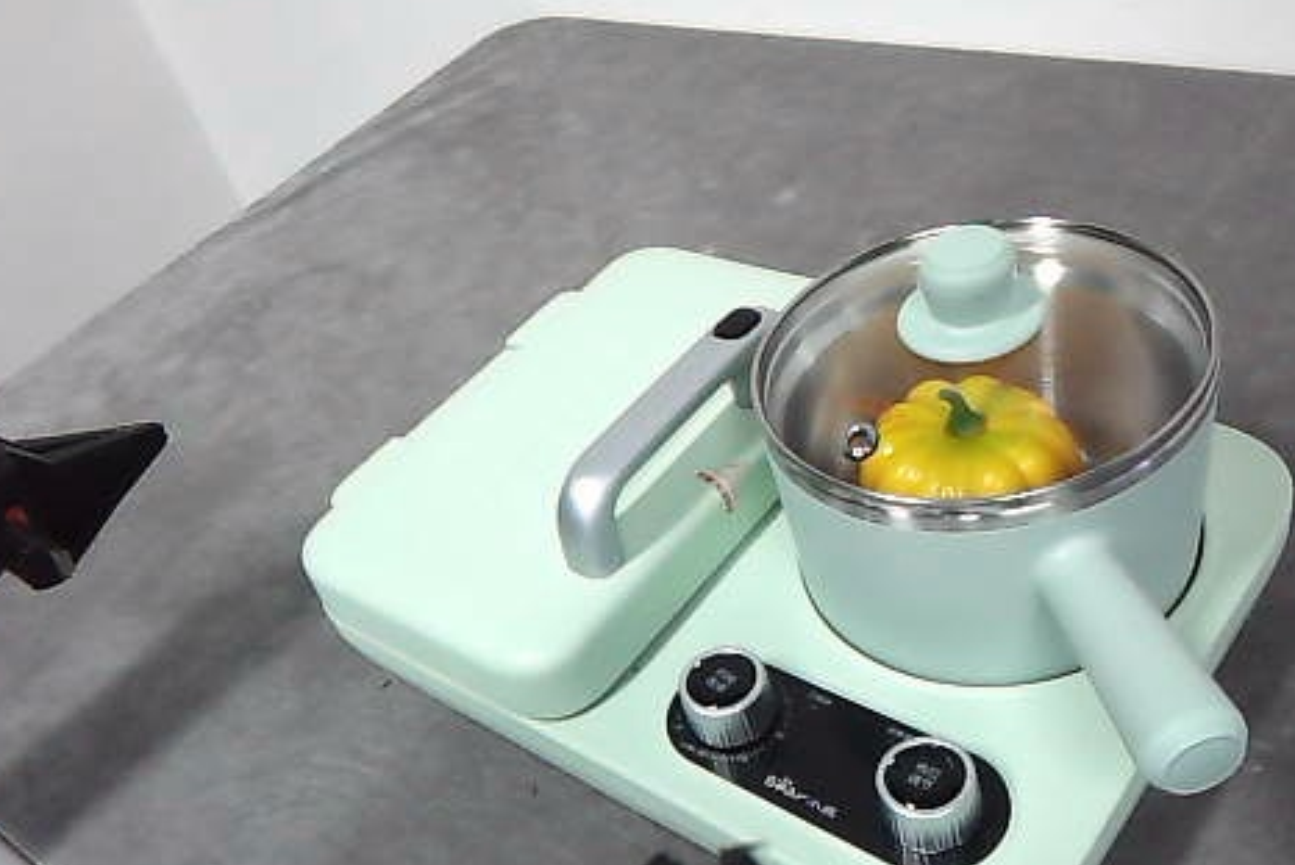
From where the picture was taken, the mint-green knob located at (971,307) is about 16 inches away.
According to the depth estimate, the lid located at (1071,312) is 18 inches from the camera.
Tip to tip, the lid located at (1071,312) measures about 6 inches.
